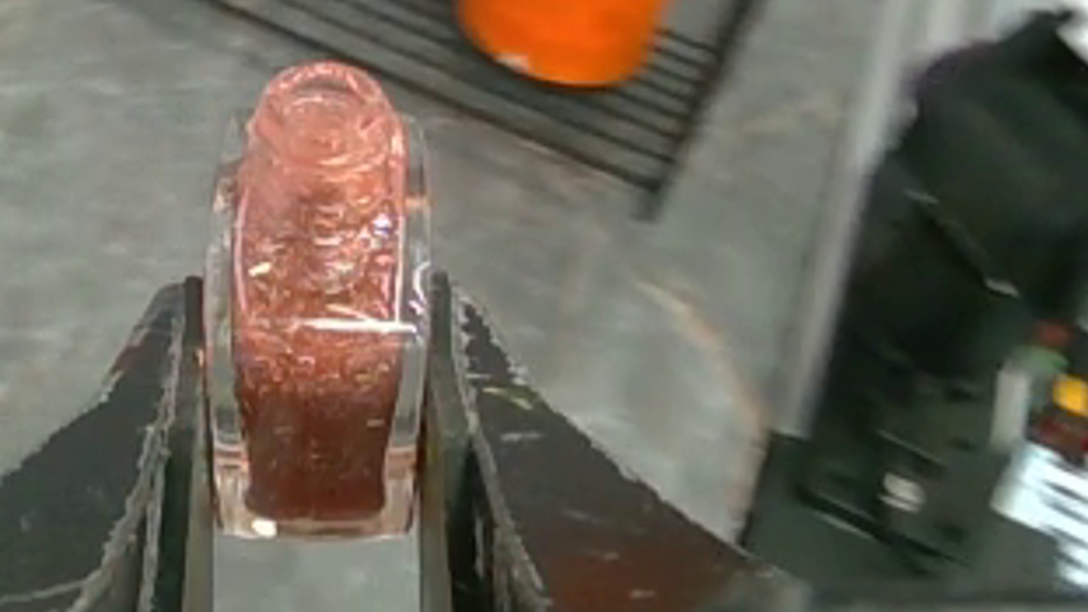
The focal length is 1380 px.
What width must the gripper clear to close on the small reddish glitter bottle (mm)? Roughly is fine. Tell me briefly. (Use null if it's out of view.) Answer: roughly 19 millimetres
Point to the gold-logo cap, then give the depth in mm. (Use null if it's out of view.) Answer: null
